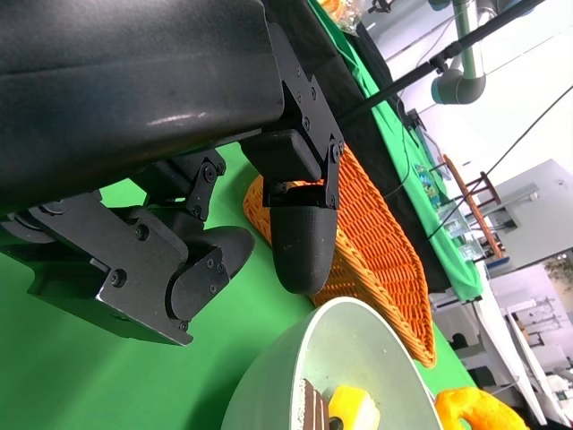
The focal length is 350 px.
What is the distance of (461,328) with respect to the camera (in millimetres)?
2066

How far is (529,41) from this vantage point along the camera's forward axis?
1671 millimetres

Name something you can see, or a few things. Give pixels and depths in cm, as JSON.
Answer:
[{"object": "bowl", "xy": [295, 376], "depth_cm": 16.1}, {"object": "basket", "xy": [376, 251], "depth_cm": 50.9}]

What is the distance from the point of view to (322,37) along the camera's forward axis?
0.773m

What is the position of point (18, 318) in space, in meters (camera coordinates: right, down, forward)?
(-0.133, 0.050, 0.167)

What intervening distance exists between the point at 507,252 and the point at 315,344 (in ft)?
4.254

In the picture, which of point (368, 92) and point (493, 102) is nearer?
point (368, 92)

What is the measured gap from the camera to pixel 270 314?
0.324m

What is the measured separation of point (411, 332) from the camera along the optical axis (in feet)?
1.158

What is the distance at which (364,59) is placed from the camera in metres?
1.057

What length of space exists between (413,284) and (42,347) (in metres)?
0.434

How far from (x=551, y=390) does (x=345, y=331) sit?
2943 mm

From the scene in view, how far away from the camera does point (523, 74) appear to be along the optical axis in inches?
68.30

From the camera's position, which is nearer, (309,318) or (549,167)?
(309,318)

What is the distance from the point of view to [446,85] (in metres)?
1.415

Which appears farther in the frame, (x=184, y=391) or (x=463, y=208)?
(x=463, y=208)

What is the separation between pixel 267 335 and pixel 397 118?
0.911 metres

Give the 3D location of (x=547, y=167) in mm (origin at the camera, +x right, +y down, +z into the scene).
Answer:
(1082, -204, 1471)
